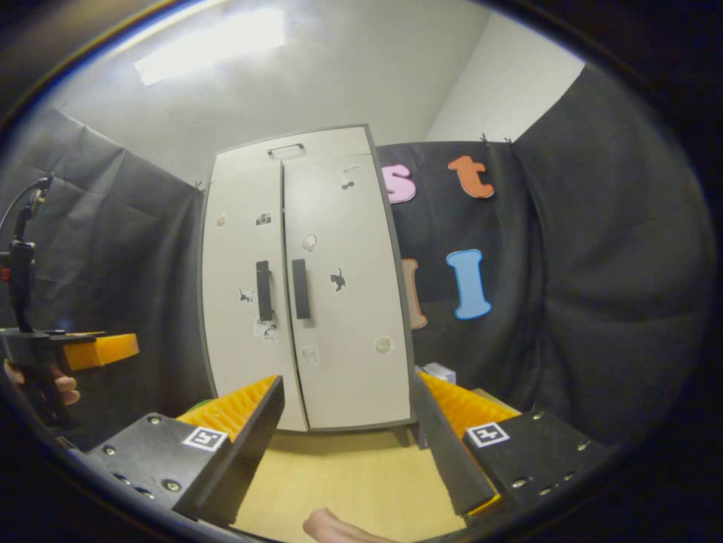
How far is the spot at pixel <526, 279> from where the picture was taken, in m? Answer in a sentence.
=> The depth of the spot at pixel <526, 279> is 0.882 metres.
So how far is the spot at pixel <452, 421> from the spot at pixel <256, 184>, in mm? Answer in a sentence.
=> Between the spot at pixel <452, 421> and the spot at pixel <256, 184>, the distance is 703 millimetres.
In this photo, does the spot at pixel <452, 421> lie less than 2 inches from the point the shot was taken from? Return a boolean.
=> False
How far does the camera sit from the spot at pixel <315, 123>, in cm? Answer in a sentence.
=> Relative to the camera, the spot at pixel <315, 123> sits at a depth of 168.6 centimetres.
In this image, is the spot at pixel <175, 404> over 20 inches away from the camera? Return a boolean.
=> True
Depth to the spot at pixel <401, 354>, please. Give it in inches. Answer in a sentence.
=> Seen from the camera, the spot at pixel <401, 354> lies at a depth of 19.6 inches.
